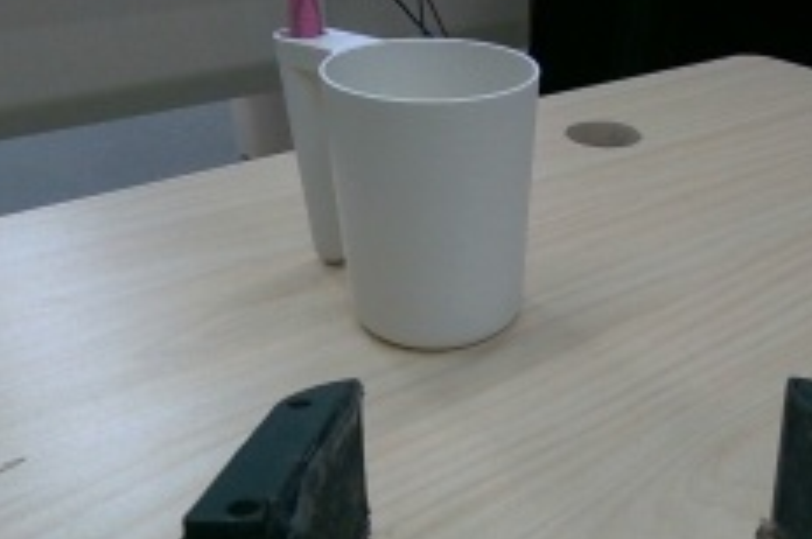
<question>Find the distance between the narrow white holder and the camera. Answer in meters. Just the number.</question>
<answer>0.303</answer>
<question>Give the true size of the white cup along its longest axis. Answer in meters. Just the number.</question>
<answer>0.117</answer>
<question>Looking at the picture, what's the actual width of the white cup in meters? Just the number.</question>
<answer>0.067</answer>
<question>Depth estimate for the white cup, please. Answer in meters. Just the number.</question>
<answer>0.245</answer>
